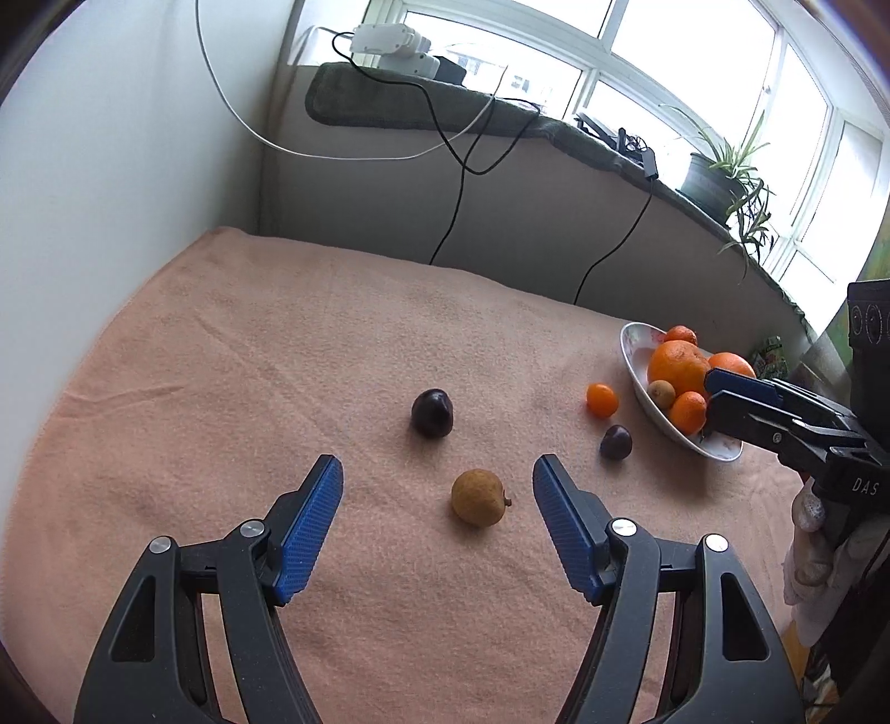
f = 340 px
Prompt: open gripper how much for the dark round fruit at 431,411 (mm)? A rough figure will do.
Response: 23 mm

